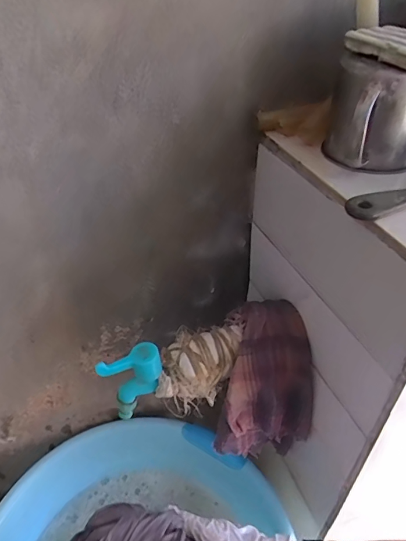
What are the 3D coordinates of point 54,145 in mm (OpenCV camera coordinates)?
(-145, -122, 405)

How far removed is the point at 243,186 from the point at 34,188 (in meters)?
0.23

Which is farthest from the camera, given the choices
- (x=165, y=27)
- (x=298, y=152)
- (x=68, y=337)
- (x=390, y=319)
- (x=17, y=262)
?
(x=68, y=337)

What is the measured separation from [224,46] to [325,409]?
40.5 centimetres

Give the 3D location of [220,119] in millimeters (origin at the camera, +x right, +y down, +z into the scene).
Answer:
(19, -161, 440)

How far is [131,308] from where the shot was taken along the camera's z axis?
0.57 meters

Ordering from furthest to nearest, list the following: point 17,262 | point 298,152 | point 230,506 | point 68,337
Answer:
point 230,506
point 68,337
point 17,262
point 298,152

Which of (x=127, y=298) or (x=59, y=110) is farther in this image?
(x=127, y=298)

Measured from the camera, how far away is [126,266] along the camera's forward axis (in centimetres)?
53.1

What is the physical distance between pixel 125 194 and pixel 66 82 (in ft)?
0.43

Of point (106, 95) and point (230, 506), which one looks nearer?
point (106, 95)

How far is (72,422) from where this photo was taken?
677 millimetres

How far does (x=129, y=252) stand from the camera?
1.708ft

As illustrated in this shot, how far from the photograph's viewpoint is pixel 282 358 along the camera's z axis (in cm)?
45.2

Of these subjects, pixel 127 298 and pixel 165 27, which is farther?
pixel 127 298

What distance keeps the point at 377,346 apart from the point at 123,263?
0.31 meters

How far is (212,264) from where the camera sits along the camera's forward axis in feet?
1.88

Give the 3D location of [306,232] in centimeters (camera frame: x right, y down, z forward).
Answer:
(10.5, -3.9, 42.2)

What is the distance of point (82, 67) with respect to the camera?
0.37 m

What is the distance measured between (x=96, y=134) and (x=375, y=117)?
259mm

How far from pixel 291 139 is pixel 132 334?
342 mm

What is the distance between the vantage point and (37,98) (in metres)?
0.37

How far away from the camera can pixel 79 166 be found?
0.42 metres
